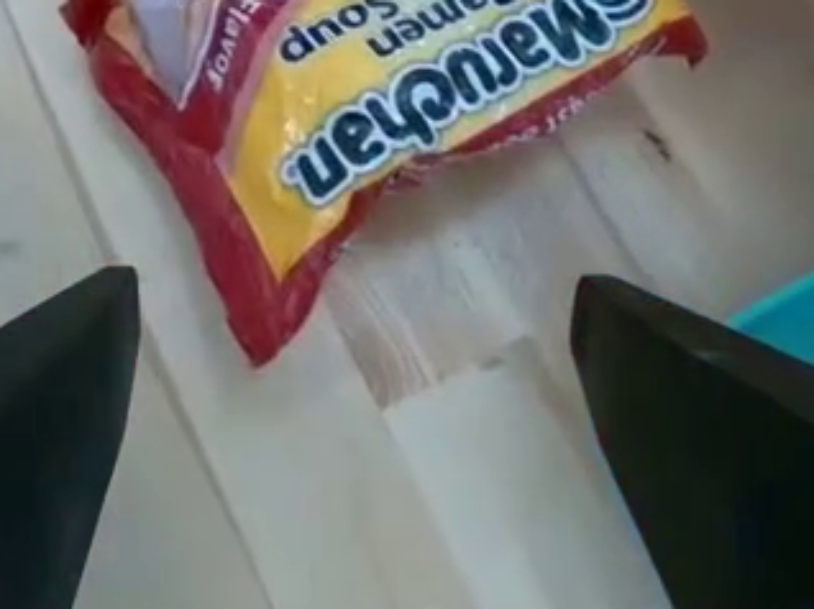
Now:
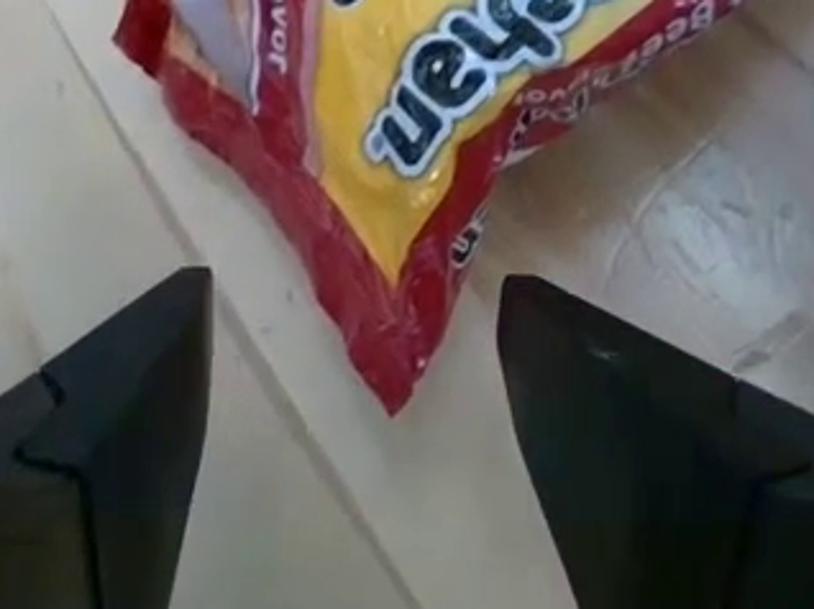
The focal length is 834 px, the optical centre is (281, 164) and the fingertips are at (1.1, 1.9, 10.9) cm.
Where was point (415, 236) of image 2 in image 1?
[309, 247]
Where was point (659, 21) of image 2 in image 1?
[502, 134]
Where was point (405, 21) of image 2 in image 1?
[334, 89]
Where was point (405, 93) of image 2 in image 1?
[323, 142]
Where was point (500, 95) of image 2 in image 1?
[391, 163]
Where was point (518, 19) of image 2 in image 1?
[413, 111]
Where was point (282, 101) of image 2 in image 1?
[208, 108]
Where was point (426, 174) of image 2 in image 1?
[327, 207]
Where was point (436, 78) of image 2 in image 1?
[349, 139]
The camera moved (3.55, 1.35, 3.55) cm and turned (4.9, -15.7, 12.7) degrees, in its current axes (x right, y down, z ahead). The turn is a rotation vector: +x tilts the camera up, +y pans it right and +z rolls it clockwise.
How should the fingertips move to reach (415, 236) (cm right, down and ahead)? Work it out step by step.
Match in image 1: (309, 247)
Lens distortion: small
Corrected for the turn = (309, 247) rotated by (-4.9, 15.7, -12.7) degrees = (573, 291)
Disparity in x = 573 - 415 = 158 px
Pixels from centre = 573 - 281 = 292 px
Depth = (focal length × move right - pixels from centre × move ahead) / disparity = (834 × 3.55 - 292 × 3.55) / 158 = (2960.7 - 1036.6) / 158 = 1924.1 / 158 = 12.2 cm
Right of the camera = (x - centre x) × depth / focal length = (415 - 281) × 12.2 / 834 = 2.0 cm
Down from the camera = (y - centre y) × depth / focal length = (236 - 164) × 12.2 / 834 = 1.1 cm
From the fingertips = (right, down, depth) - fingertips = (2.0, 1.1, 12.2) - (1.1, 1.9, 10.9) = (0.9, -0.8, 1.3) cm
Between the fingers? maybe
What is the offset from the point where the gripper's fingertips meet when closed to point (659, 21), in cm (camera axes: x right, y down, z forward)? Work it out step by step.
Match in image 1: (502, 134)
Lens distortion: small
Corrected for the turn = (502, 134) rotated by (-4.9, 15.7, -12.7) degrees = (765, 125)
Disparity in x = 765 - 659 = 106 px
Pixels from centre = 765 - 281 = 484 px
Depth = (focal length × move right - pixels from centre × move ahead) / disparity = (834 × 3.55 - 484 × 3.55) / 106 = (2960.7 - 1718.2) / 106 = 1242.5 / 106 = 11.7 cm
Right of the camera = (x - centre x) × depth / focal length = (659 - 281) × 11.7 / 834 = 5.3 cm
Down from the camera = (y - centre y) × depth / focal length = (21 - 164) × 11.7 / 834 = -2.0 cm
From the fingertips = (right, down, depth) - fingertips = (5.3, -2.0, 11.7) - (1.1, 1.9, 10.9) = (4.2, -3.9, 0.8) cm
Between the fingers? no
